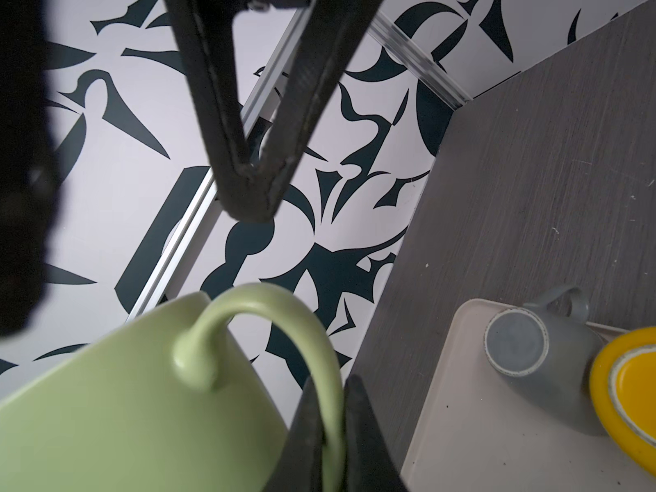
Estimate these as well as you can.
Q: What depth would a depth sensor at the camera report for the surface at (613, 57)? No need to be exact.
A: About 14 inches.
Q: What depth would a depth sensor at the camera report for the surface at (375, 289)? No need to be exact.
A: About 25 inches.
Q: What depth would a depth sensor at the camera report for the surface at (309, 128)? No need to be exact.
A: About 3 inches.
